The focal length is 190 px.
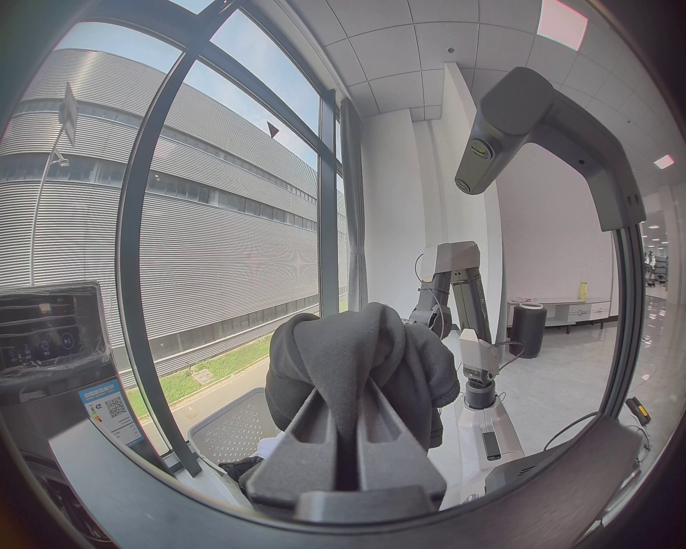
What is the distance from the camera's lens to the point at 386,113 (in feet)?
6.21

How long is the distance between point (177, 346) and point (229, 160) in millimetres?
904

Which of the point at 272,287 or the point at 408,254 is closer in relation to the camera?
the point at 272,287

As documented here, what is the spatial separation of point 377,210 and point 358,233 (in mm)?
470

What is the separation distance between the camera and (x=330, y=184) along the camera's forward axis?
1.59 meters

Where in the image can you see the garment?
(357, 349)

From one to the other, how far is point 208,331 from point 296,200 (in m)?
1.02

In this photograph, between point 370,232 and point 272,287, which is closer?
point 272,287

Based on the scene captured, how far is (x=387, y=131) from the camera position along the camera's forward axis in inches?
76.24

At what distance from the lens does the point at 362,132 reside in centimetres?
203.0

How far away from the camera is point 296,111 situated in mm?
1162

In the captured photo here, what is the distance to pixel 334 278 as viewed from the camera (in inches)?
65.72

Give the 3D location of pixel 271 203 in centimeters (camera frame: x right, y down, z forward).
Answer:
(-45.1, -45.3, 107.1)

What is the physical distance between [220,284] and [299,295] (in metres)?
0.60

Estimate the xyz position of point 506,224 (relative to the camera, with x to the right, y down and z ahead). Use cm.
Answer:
(192.7, -62.3, 178.9)

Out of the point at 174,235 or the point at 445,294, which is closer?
the point at 445,294

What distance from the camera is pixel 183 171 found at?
57.9 cm

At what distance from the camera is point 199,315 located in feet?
2.19
